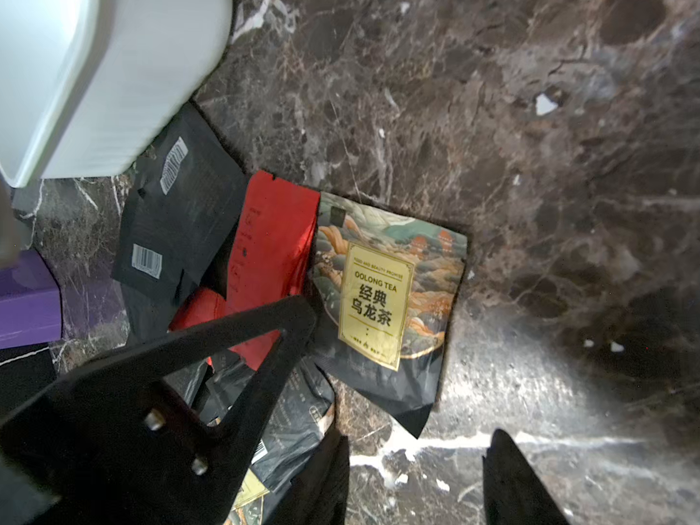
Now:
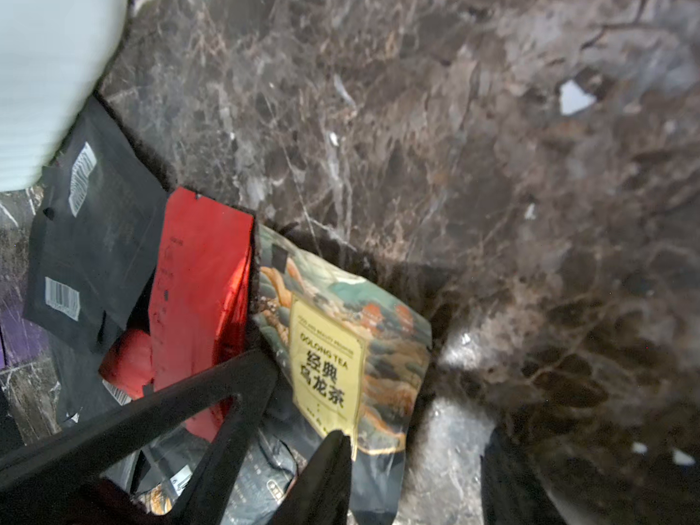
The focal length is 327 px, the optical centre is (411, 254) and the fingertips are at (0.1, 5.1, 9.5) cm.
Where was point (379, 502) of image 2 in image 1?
[418, 399]
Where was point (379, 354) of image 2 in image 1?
[424, 272]
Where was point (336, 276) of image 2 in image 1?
[389, 221]
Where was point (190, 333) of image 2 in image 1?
[262, 280]
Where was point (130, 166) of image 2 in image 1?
[216, 154]
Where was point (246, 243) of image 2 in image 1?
[314, 207]
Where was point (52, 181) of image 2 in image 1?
[143, 168]
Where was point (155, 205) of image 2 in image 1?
[234, 184]
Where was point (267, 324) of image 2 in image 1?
[319, 275]
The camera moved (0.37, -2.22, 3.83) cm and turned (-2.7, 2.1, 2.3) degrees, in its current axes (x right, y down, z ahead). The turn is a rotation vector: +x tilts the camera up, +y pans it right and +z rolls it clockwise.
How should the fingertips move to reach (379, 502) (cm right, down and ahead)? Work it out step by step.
Match in image 1: (418, 399)
Lens distortion: small
Without the rotation = (418, 399) rotated by (2.7, -2.1, -2.3) degrees = (411, 381)
Parallax in y = 381 - 502 = -121 px
Pixels from centre = 381 - 254 = 127 px
Depth = (focal length * move down - pixels from centre * move ahead) / parallax = (327 * (-2.22) - 127 * 3.83) / (-121) = (-725.94 - 486.41) / (-121) = -1212.35 / (-121) = 10.0 cm
Right of the camera: about -1.0 cm
Down from the camera: about 7.1 cm
From the fingertips = (right, down, depth) - fingertips = (-1.0, 7.1, 10.0) - (0.1, 5.1, 9.5) = (-1.1, 2.0, 0.5) cm
Between the fingers? no
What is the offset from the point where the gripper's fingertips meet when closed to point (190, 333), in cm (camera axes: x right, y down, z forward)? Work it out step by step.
Match in image 1: (262, 280)
Lens distortion: small
Without the rotation = (262, 280) rotated by (2.7, -2.1, -2.3) degrees = (249, 271)
Parallax in y = 271 - 333 = -62 px
Pixels from centre = 271 - 254 = 17 px
Depth = (focal length * move down - pixels from centre * move ahead) / parallax = (327 * (-2.22) - 17 * 3.83) / (-62) = (-725.94 - 65.11) / (-62) = -791.05 / (-62) = 12.8 cm
Right of the camera: about -8.7 cm
Down from the camera: about 2.9 cm
From the fingertips = (right, down, depth) - fingertips = (-8.7, 2.9, 12.8) - (0.1, 5.1, 9.5) = (-8.8, -2.2, 3.3) cm
Between the fingers? no
